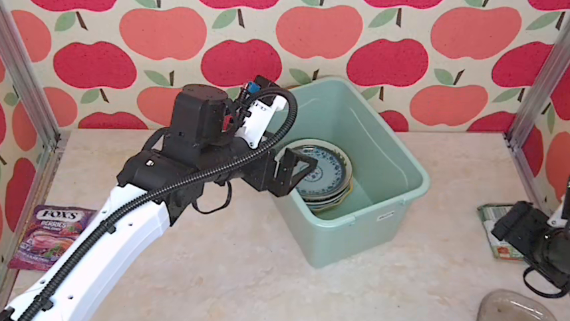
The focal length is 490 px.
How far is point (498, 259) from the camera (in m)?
1.00
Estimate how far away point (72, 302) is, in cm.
45.3
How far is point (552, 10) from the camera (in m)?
1.02
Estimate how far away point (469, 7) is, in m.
1.01
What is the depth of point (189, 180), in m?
0.52
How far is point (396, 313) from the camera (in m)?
0.94
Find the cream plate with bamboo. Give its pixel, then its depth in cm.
(341, 198), 107.3 cm
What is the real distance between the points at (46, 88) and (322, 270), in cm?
77.8
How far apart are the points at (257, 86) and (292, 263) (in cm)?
47.2
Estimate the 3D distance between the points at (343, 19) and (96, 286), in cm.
79.5
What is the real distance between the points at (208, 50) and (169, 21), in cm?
10.8
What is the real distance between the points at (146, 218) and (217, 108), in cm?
15.9
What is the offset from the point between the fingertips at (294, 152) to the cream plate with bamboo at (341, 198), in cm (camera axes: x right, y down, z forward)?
12.8, 8.4, 32.2
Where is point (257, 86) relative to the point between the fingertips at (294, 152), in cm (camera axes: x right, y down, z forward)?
-5.6, -8.0, -10.8
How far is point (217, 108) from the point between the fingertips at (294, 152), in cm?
20.0
